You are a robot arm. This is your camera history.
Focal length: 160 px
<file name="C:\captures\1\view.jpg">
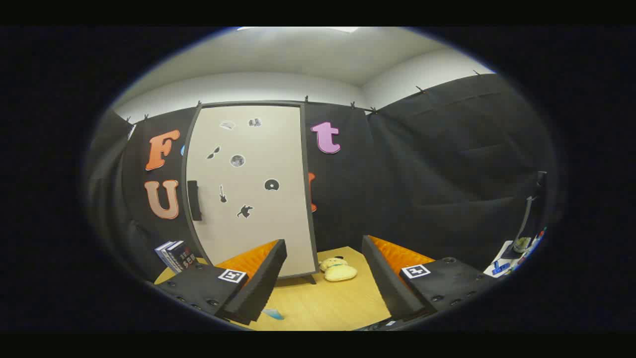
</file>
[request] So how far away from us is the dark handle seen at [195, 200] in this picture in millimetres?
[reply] 343 millimetres.
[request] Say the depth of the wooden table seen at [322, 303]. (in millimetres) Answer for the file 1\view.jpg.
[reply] 341 millimetres.
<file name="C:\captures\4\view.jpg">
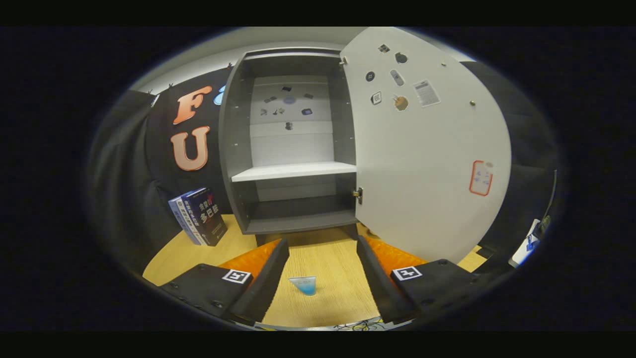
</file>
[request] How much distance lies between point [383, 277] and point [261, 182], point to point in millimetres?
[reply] 690 millimetres.
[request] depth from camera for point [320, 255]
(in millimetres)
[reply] 434 millimetres.
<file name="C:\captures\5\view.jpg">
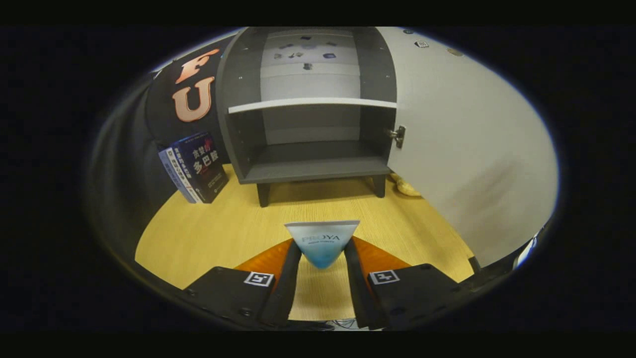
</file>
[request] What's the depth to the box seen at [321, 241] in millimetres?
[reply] 130 millimetres.
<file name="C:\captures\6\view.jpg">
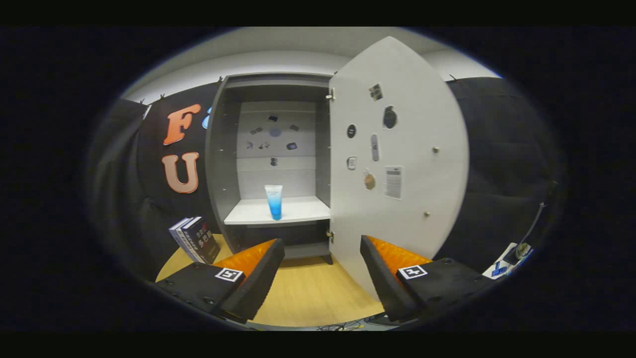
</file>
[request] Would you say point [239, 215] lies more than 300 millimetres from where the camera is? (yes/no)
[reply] Yes.
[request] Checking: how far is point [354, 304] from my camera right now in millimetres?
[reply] 412 millimetres.
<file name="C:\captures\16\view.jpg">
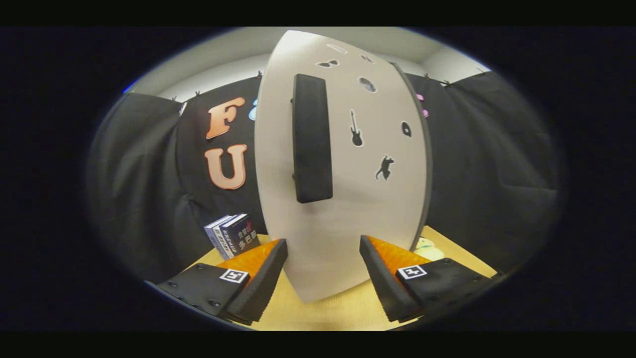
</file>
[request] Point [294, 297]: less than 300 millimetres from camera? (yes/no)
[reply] No.
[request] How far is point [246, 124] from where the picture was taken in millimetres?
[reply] 848 millimetres.
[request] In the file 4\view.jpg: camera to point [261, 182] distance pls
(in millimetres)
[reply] 689 millimetres.
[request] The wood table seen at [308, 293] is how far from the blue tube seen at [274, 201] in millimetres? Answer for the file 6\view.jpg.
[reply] 416 millimetres.
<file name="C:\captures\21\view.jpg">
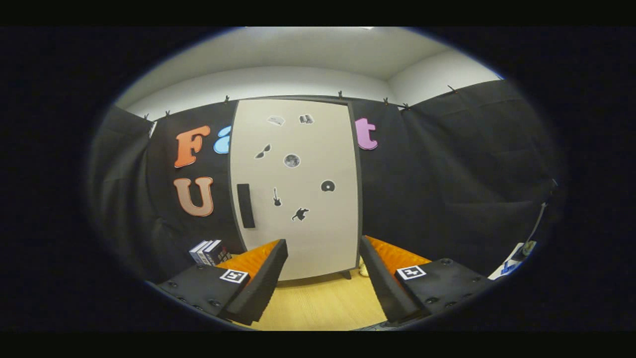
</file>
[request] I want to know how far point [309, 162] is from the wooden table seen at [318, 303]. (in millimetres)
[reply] 566 millimetres.
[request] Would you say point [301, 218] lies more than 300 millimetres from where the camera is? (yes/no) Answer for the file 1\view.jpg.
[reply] Yes.
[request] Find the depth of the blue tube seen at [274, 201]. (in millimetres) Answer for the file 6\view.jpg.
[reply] 468 millimetres.
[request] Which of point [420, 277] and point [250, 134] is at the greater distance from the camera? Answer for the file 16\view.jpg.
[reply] Point [250, 134].
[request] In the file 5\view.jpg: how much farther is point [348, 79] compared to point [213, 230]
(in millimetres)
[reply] 131 millimetres.
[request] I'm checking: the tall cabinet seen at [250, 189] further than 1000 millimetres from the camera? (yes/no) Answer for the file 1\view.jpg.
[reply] No.
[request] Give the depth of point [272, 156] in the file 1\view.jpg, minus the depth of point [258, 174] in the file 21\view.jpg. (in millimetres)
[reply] 73 millimetres.
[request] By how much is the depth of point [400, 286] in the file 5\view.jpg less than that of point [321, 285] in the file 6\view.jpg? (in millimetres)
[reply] 464 millimetres.
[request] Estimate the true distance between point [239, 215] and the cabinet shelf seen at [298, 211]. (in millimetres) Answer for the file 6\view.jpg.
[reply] 225 millimetres.
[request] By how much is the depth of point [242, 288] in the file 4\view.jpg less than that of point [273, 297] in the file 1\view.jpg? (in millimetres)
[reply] 307 millimetres.
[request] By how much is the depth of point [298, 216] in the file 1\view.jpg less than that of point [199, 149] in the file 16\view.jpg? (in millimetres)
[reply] 387 millimetres.
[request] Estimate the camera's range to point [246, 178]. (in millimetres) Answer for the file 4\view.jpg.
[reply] 391 millimetres.
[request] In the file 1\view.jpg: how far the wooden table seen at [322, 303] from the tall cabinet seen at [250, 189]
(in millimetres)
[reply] 433 millimetres.
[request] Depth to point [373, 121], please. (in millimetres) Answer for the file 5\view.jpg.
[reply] 496 millimetres.
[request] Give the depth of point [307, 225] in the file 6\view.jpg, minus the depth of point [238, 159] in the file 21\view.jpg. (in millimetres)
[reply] 510 millimetres.
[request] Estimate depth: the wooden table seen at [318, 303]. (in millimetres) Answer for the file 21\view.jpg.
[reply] 446 millimetres.
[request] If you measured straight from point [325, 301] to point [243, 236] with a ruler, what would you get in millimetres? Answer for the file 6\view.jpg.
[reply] 521 millimetres.
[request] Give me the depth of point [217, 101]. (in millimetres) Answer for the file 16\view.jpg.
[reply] 815 millimetres.
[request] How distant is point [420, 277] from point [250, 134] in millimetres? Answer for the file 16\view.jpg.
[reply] 1014 millimetres.
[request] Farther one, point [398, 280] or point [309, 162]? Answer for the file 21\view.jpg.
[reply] Point [309, 162].
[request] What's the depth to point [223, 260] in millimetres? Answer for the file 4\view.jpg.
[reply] 379 millimetres.
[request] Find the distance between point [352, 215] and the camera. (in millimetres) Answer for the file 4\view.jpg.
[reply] 514 millimetres.
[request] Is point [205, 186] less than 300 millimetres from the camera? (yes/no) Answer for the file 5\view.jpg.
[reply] No.
